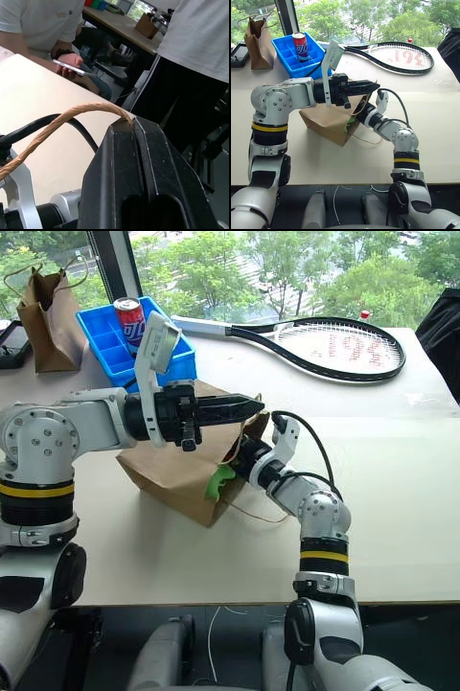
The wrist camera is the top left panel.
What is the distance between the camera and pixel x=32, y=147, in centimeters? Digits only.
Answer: 13.5
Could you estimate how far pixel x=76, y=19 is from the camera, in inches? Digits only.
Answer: 40.6
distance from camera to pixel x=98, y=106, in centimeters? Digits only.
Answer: 10.3
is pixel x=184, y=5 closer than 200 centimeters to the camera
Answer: Yes
